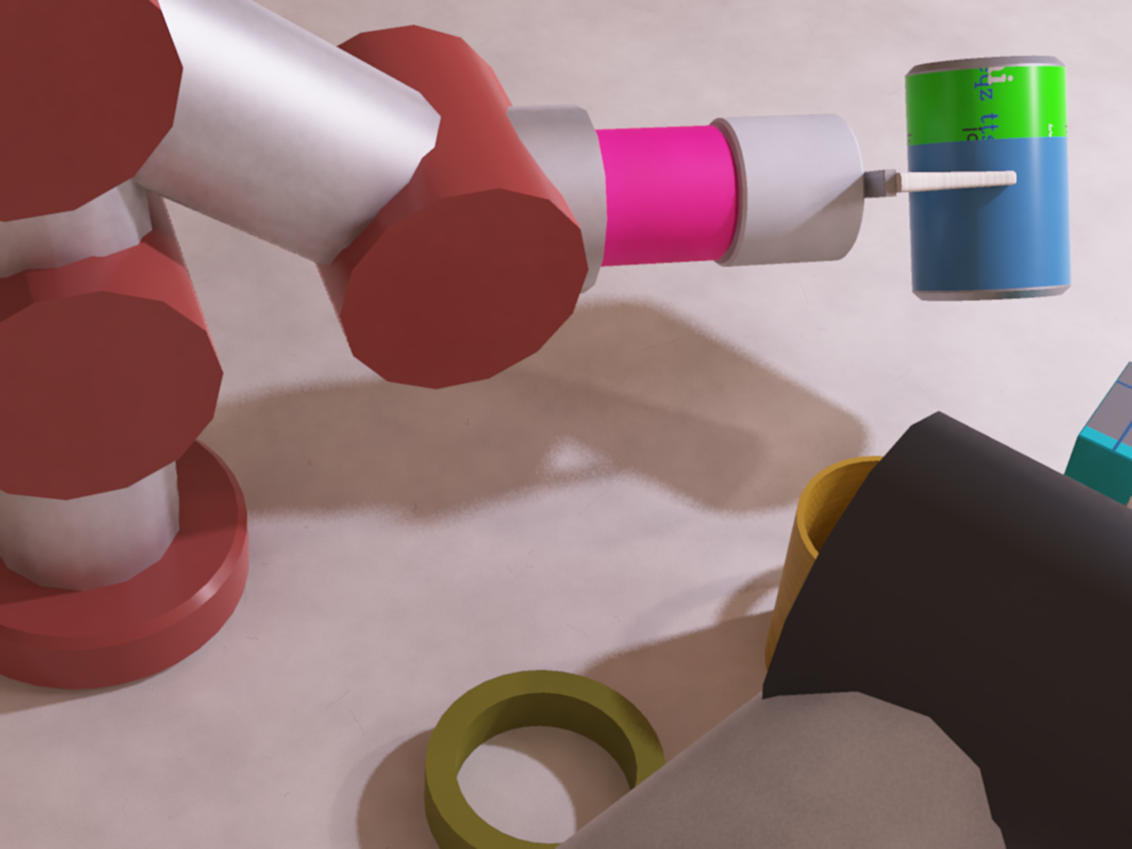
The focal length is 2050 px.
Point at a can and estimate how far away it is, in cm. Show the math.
Position in the image: (990, 137)
Endpoints: (984, 57), (992, 299)
Size in pixels = sqrt((992 - 984)**2 + (299 - 57)**2) = 242 px
Actual size ~ 10.9 cm
Distance = focal length * actual size / size in pixels = 2050 * 10.9 / 242 = 92.3 cm
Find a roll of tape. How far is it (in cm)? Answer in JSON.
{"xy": [520, 709], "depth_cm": 88.6}
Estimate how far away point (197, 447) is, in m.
0.952
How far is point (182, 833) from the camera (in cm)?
84.5
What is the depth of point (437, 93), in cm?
86.2
